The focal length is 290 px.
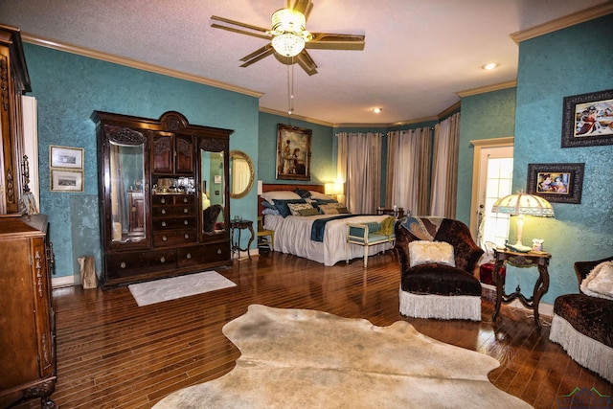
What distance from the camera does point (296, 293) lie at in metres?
3.71

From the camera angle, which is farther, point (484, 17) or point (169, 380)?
point (484, 17)

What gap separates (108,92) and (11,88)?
6.90ft

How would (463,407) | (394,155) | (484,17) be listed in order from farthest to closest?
(394,155) > (484,17) > (463,407)

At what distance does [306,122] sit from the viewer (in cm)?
752

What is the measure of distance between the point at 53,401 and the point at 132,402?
1.44 feet

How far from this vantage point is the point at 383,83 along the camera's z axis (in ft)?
16.0

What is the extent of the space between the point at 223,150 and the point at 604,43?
4599 millimetres

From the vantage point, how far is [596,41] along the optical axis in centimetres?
286

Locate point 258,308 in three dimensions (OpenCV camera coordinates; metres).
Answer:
(-0.53, 1.14, 3.21)

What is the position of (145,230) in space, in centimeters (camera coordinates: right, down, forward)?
(-218, 35, 397)

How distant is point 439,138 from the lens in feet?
21.5

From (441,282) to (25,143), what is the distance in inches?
177

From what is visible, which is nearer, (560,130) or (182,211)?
(560,130)

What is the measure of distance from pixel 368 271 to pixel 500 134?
3116mm

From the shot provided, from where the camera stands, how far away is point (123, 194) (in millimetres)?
3846

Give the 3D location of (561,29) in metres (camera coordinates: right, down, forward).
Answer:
(2.64, -1.81, 3.04)

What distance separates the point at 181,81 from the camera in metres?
4.58

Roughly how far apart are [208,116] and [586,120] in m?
4.86

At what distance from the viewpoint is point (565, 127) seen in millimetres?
3012

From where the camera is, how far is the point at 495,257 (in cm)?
303

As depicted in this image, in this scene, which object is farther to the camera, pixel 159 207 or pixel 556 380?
pixel 159 207

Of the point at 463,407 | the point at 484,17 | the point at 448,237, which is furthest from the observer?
the point at 448,237
